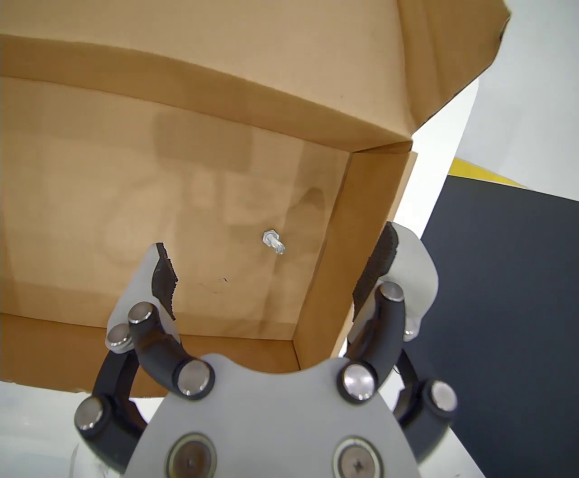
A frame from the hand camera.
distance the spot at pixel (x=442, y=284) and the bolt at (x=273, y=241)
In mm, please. 859 mm
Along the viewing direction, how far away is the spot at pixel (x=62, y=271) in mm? 179 mm
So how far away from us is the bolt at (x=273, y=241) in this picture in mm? 178 mm
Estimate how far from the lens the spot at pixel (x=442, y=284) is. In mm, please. 756 mm
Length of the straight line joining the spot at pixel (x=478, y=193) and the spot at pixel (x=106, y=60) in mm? 968 mm
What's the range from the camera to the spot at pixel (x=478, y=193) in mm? 684 mm
